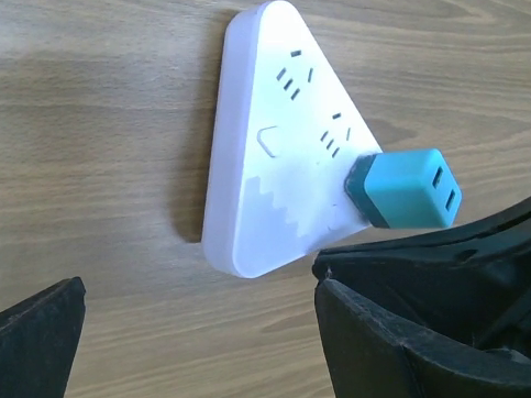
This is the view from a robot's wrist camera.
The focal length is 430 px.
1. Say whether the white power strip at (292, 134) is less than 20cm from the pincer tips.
yes
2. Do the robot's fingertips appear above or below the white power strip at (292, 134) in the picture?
below
